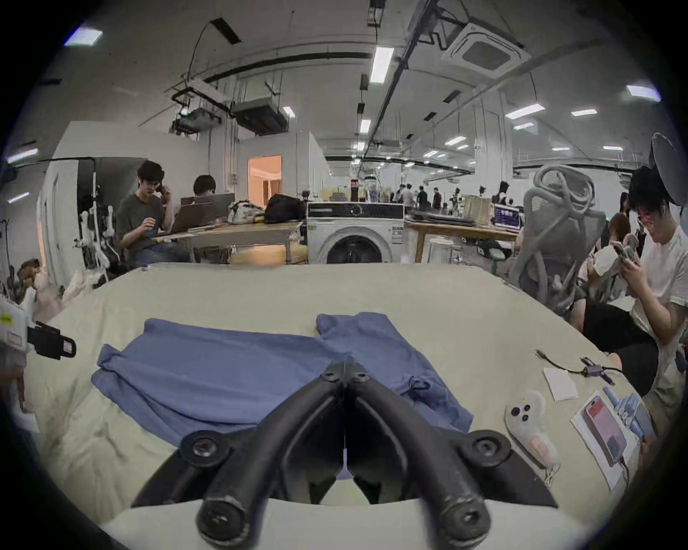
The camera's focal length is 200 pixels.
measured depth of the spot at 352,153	23 feet.
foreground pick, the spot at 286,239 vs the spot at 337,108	The spot at 286,239.
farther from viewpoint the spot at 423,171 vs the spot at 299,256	The spot at 423,171.
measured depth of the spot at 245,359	1 foot.
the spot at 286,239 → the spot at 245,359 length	3 feet.
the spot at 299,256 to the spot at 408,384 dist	4 feet.
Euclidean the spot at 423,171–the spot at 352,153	9 feet.
